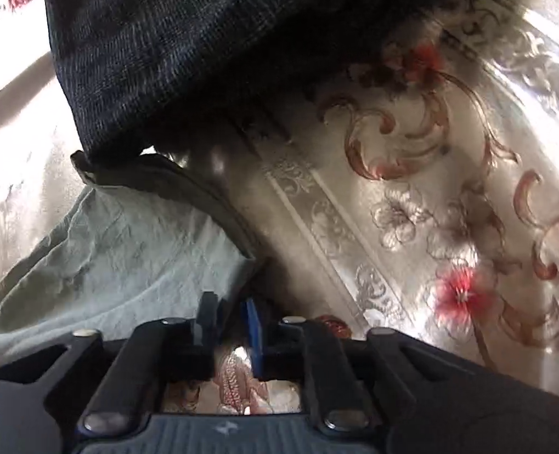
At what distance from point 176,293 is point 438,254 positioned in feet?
0.336

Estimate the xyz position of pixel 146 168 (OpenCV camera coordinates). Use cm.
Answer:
(-5.8, -2.6, 17.2)

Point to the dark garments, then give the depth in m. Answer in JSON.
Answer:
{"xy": [231, 1], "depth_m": 0.159}

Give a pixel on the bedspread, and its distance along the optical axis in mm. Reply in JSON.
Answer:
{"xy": [450, 166], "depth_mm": 148}

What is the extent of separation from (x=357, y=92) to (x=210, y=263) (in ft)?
0.325

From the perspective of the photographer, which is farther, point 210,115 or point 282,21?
point 210,115

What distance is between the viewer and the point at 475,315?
0.423 ft

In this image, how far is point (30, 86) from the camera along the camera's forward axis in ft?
1.024

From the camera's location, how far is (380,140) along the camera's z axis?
166 mm

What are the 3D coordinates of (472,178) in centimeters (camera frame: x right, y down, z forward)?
(7.4, -1.7, 14.2)

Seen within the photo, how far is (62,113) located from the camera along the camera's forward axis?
27.8 centimetres

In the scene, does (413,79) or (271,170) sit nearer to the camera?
(413,79)

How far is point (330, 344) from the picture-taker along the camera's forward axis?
8.5 cm

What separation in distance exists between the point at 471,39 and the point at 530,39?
0.029 metres

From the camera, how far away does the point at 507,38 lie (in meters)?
0.131

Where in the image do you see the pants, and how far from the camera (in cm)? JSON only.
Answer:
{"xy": [122, 265], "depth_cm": 17.5}

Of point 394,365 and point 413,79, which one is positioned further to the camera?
point 413,79

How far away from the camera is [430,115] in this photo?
156 millimetres

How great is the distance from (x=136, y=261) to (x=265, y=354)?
0.101 m

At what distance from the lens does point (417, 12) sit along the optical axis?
164 mm
